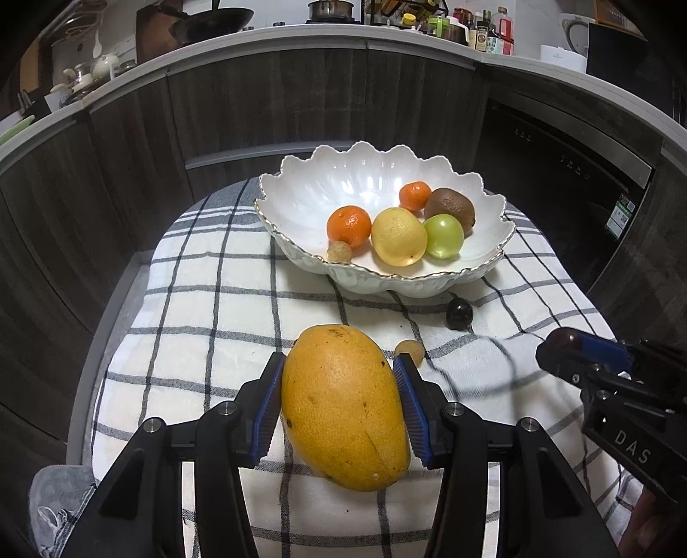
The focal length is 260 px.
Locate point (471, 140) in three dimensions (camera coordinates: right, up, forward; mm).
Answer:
(456, 525, 722)

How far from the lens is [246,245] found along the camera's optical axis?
0.969 ft

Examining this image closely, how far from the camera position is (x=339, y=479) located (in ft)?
0.26

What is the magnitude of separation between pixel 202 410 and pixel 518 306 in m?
0.32

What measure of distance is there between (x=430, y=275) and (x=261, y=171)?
2.542 ft

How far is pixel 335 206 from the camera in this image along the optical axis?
0.34 metres

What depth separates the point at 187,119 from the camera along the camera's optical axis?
57.7cm

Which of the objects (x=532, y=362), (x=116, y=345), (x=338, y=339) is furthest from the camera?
(x=116, y=345)

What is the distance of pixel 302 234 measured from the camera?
28.8cm

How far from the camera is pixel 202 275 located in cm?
26.1

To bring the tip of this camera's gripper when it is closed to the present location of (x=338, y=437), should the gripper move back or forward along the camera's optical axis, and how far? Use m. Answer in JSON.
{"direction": "back", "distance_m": 0.049}

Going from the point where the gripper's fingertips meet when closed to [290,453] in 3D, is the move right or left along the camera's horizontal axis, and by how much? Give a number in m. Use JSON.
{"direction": "left", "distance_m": 0.033}

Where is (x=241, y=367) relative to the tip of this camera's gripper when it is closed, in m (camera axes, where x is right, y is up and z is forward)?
(-0.078, -0.025, 0.062)

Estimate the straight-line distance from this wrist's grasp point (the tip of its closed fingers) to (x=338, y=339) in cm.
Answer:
3.1

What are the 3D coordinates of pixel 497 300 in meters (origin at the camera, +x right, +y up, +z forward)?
(0.166, -0.009, 0.245)

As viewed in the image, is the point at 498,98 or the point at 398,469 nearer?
the point at 398,469

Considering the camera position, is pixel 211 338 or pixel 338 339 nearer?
pixel 338 339

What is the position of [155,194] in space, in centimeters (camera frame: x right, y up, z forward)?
(-67.1, 35.3, 73.5)

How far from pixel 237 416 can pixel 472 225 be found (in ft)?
0.99

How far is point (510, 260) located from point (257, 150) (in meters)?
0.75

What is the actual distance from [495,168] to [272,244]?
746 mm

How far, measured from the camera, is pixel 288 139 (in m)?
0.70

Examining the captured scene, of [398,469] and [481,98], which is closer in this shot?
[398,469]

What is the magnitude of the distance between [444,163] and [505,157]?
1.579 feet

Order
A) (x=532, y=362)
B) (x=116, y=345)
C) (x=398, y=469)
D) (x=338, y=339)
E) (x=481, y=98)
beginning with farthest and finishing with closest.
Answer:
(x=116, y=345) > (x=481, y=98) > (x=532, y=362) > (x=338, y=339) > (x=398, y=469)

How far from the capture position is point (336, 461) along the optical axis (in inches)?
3.10

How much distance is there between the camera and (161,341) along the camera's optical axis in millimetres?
202
